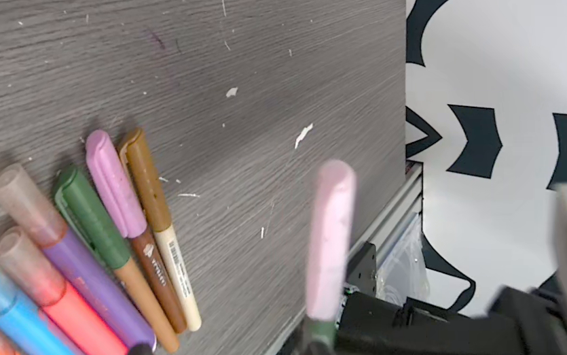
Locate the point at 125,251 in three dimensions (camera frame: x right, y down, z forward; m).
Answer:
(-0.083, 0.035, 0.237)

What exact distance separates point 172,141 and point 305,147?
0.169m

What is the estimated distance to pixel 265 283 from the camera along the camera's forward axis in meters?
0.388

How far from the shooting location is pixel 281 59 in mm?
359

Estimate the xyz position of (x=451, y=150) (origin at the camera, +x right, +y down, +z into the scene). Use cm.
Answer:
(24.1, -4.3, 70.9)

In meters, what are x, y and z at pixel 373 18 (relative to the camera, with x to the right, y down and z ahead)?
(0.097, -0.168, 0.506)

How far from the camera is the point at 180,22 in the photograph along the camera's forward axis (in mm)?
258

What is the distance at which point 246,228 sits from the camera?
0.354 meters

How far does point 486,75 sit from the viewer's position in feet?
2.120

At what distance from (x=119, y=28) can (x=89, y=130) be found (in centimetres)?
5.2

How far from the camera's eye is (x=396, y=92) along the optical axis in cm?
60.2

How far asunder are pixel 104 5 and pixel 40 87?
0.051m

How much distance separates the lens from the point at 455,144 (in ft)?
2.304

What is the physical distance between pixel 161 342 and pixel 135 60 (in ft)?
0.514

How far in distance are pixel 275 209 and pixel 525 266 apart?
0.488 metres

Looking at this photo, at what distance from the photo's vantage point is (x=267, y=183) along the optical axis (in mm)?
371

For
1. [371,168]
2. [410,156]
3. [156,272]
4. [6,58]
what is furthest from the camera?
[410,156]

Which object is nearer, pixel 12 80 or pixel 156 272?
pixel 12 80

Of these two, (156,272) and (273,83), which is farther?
(273,83)

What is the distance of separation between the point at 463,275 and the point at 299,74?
513mm

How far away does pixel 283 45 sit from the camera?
360 mm

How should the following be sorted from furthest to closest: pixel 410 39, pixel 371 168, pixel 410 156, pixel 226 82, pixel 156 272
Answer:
pixel 410 156
pixel 410 39
pixel 371 168
pixel 226 82
pixel 156 272
